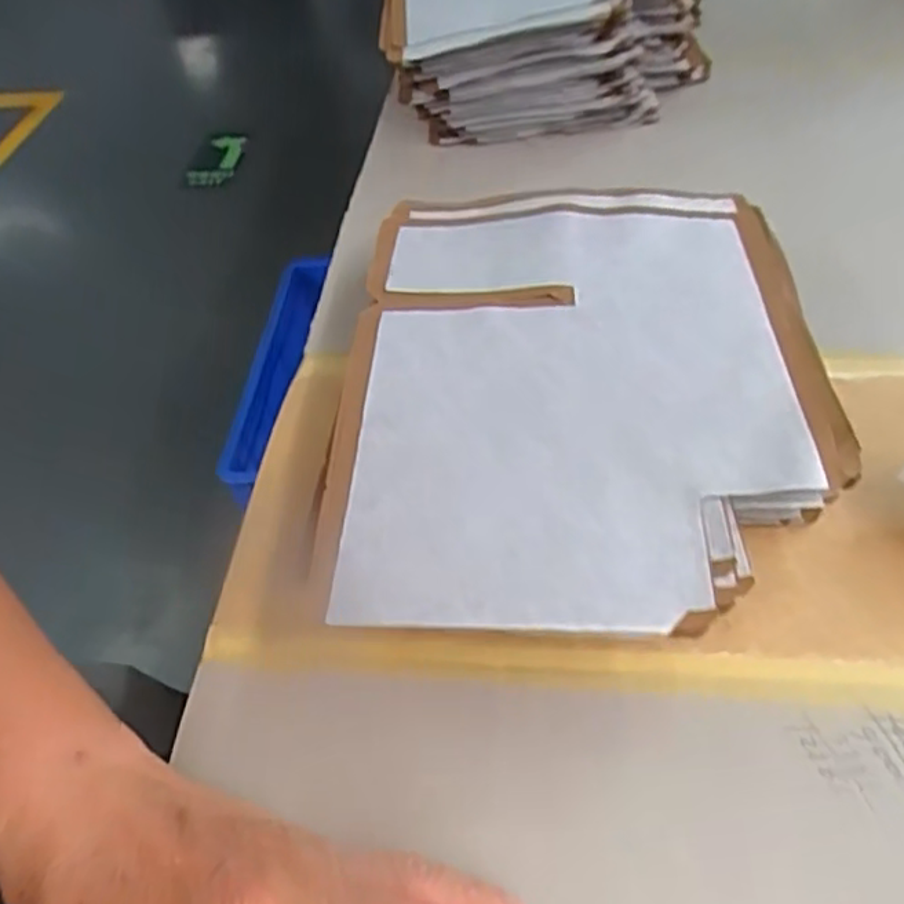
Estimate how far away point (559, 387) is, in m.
0.324
